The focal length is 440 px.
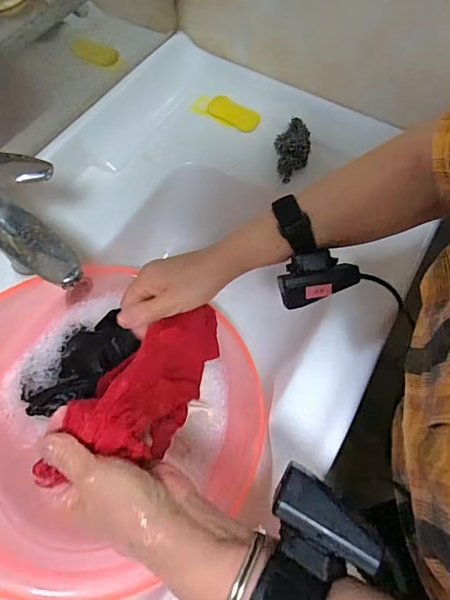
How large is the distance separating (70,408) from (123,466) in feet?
0.222

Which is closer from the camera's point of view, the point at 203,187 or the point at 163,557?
the point at 163,557

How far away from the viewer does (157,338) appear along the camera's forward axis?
40.7 centimetres

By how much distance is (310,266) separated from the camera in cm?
39.5

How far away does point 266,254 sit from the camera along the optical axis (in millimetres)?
403

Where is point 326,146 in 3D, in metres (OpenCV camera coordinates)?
(0.141, -0.220, 0.583)

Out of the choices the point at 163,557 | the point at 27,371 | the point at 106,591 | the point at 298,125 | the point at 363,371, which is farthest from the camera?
the point at 298,125

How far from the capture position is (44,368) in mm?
540

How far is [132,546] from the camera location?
12.31 inches

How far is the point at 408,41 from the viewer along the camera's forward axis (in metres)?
0.455

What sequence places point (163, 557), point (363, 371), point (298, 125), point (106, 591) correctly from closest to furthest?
point (163, 557) < point (106, 591) < point (363, 371) < point (298, 125)

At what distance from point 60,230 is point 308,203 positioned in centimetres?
36.0

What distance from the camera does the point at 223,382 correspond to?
1.738ft

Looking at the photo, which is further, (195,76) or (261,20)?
(195,76)

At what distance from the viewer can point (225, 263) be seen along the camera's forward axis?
1.365 feet

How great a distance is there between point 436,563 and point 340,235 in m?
0.230

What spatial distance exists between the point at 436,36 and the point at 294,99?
21.3cm

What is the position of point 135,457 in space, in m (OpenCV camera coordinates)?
(-0.064, 0.104, 0.352)

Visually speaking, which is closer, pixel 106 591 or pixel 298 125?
pixel 106 591

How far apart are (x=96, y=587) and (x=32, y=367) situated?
0.250m

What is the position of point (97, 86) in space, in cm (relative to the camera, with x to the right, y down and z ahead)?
(-17.4, -29.3, 54.9)

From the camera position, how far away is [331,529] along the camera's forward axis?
0.312m

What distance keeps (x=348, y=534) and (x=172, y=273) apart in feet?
0.774
